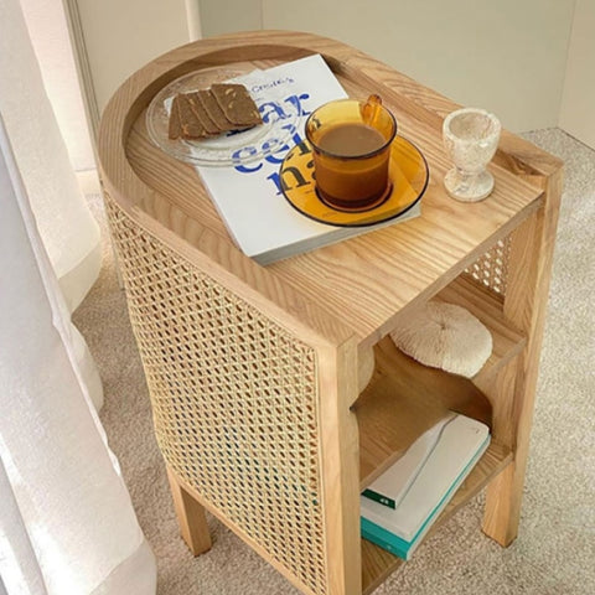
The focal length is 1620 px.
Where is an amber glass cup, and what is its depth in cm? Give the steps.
Pixel: (351, 151)
Edges: (351, 99), (352, 210)
Span in pixels = √((352 - 351)² + (210 - 99)²) = 111 px
Real span ≈ 10.0 cm
Distance = focal length × real span / span in pixels = 1620 × 10.0 / 111 = 145.9 cm
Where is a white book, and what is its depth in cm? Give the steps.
Pixel: (260, 176)
Edges: (260, 263), (308, 57)
Span in pixels = √((308 - 260)² + (263 - 57)²) = 212 px
Real span ≈ 19.5 cm
Distance = focal length × real span / span in pixels = 1620 × 19.5 / 212 = 149.0 cm
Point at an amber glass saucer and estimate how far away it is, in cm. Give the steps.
Pixel: (377, 212)
Edges: (283, 190), (427, 182)
Span in pixels = √((427 - 283)² + (190 - 182)²) = 144 px
Real span ≈ 13.2 cm
Distance = focal length × real span / span in pixels = 1620 × 13.2 / 144 = 148.5 cm
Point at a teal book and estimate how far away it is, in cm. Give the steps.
Pixel: (425, 489)
Edges: (378, 544), (481, 423)
Span in pixels = √((481 - 378)² + (544 - 423)²) = 159 px
Real span ≈ 16.4 cm
Distance = focal length × real span / span in pixels = 1620 × 16.4 / 159 = 167.1 cm
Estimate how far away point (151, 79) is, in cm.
161.9
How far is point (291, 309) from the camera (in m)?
1.352
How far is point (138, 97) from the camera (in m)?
1.597
